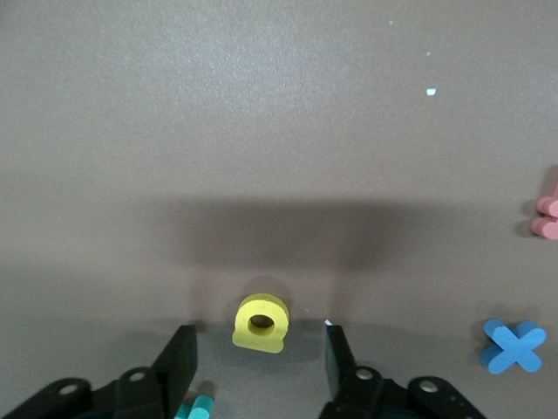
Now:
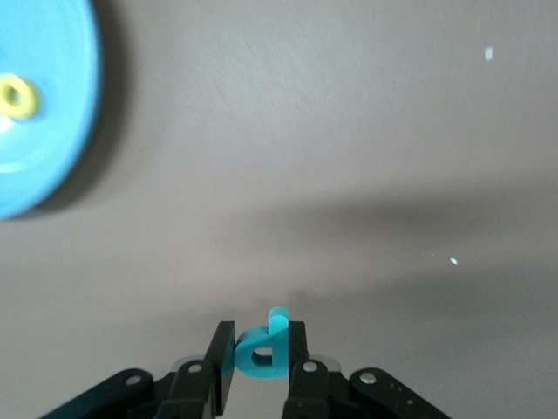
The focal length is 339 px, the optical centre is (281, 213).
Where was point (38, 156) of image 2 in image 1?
out of view
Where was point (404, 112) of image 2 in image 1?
[316, 135]
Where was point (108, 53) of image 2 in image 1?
out of view
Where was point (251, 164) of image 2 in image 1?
[105, 140]
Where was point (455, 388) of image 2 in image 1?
out of view
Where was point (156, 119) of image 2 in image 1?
out of view
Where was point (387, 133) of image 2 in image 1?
[288, 155]
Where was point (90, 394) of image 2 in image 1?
on the gripper
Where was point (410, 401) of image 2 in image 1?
on the gripper
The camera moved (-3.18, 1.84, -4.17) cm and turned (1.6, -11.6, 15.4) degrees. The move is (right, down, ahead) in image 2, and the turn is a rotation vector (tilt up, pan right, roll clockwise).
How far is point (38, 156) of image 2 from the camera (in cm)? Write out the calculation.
In image 1: out of view, so can't triangulate
Depth ~ 20.6 cm
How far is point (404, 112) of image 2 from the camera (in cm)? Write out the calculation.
In image 1: (316, 135)
Lens distortion: small
Without the rotation = (316, 135) rotated by (-1.6, 11.6, -15.4) degrees = (365, 126)
Disparity in x = 365 - 404 = -39 px
Pixels from centre = 365 - 281 = 84 px
Depth = (focal length * move right - pixels from centre * move ahead) / disparity = (339 * (-3.18) - 84 * (-4.17)) / (-39) = (-1078.02 - (-350.28)) / (-39) = -727.74 / (-39) = 18.7 cm
